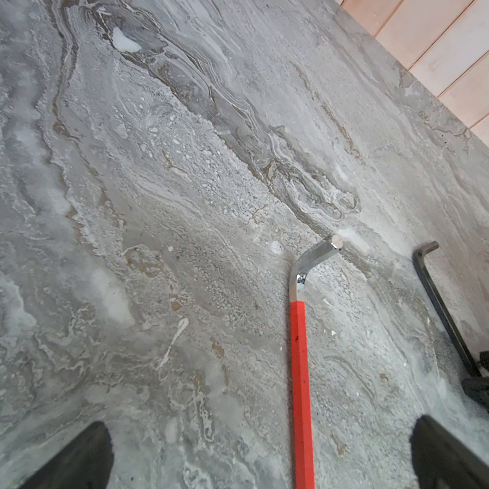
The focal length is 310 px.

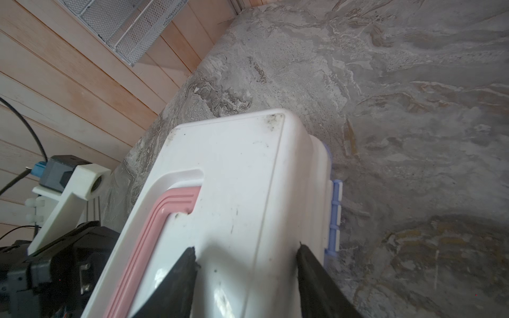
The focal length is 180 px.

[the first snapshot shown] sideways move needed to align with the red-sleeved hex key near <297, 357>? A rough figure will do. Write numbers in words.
Right twenty-five millimetres

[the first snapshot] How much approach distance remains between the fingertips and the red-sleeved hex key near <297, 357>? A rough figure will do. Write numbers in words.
Eighty-seven millimetres

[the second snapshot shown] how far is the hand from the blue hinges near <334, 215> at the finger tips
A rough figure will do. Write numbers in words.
Seventy-nine millimetres

